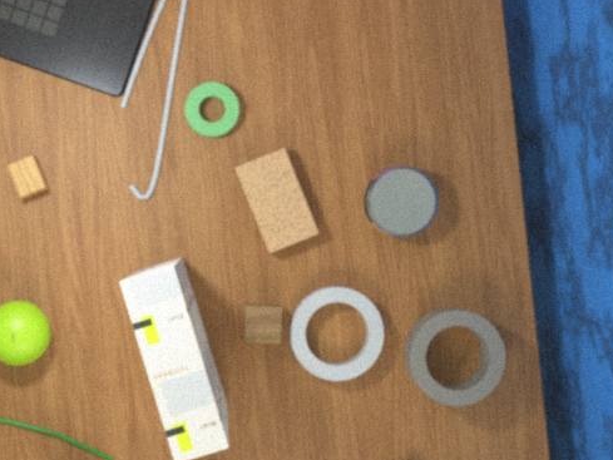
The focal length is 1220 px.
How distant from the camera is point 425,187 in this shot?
144.9 centimetres

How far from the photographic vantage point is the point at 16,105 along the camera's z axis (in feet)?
4.749

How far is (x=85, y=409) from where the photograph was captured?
1.456m

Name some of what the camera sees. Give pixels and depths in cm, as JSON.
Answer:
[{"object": "block", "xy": [28, 177], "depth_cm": 141.3}]

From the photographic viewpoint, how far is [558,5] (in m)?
1.406

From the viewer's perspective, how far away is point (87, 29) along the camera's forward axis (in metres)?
1.441

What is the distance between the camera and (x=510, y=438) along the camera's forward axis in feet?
4.901
